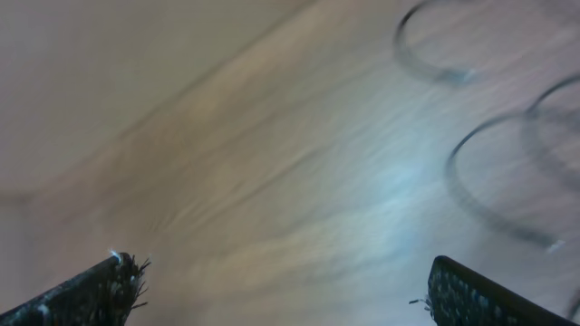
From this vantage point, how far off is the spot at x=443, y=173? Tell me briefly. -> Estimated at 40.7 centimetres.
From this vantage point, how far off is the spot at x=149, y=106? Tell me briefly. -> Estimated at 68.9 centimetres.
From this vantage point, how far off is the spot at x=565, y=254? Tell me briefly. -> Estimated at 34.1 centimetres.
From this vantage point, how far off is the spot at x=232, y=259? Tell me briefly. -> Estimated at 56.1 centimetres.
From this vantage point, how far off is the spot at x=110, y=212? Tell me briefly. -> Estimated at 75.4 centimetres.
